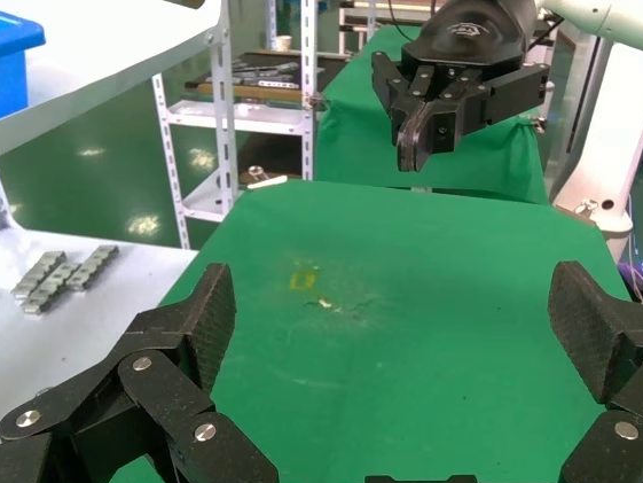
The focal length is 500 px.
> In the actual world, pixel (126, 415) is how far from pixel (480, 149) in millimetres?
1417 millimetres.
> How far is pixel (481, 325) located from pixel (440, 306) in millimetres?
56 millimetres.
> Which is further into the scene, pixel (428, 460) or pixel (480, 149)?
Pixel (480, 149).
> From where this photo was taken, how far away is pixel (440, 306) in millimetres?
630 millimetres.
